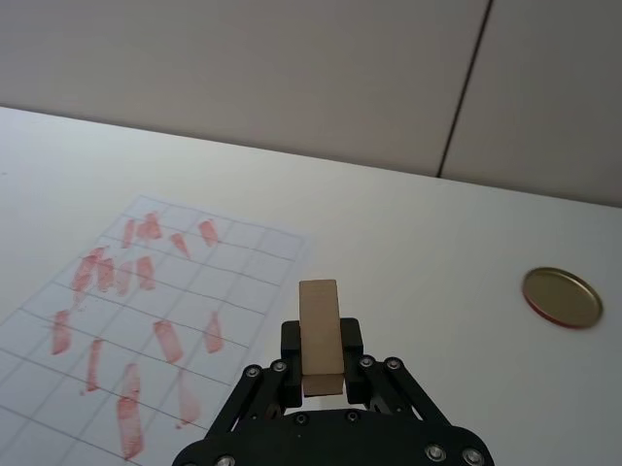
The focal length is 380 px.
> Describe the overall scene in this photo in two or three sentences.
A black gripper reaches in from the bottom of the view over a white table, with a tan rectangular block at its jaws. On the left lies a sheet of white paper, and on the right is a round, gold-coloured lid-like object. A plain, pale wall or panel with a dark vertical seam stands behind the table.
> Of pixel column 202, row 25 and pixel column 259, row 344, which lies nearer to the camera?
Pixel column 259, row 344.
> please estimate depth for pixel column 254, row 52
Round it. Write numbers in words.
Forty-two centimetres.
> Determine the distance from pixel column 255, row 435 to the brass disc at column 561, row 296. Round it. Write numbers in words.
Thirty-two centimetres.
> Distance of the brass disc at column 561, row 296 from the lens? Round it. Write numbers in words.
Thirty-three centimetres.
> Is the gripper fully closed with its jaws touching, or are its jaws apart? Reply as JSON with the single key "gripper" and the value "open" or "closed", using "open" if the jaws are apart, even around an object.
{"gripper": "open"}
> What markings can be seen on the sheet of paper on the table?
The paper has a grid of thin lines with a number of reddish smudges or strokes across it.
